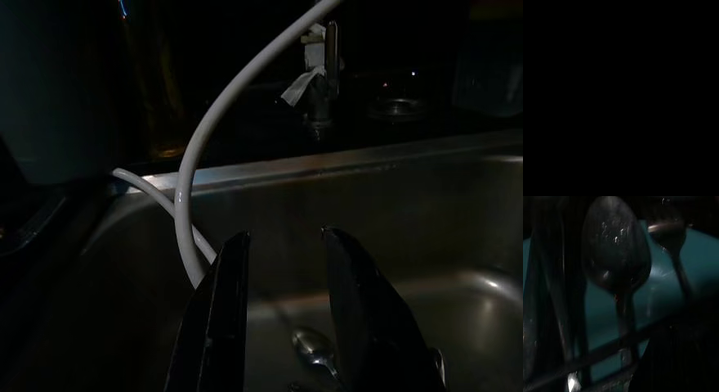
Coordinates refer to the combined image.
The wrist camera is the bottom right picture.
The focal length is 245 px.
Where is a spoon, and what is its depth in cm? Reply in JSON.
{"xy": [615, 249], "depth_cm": 13.8}
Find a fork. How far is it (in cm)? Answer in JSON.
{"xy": [668, 230], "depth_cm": 15.0}
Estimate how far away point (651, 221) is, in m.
0.154
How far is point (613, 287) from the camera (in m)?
0.136
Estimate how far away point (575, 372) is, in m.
0.092
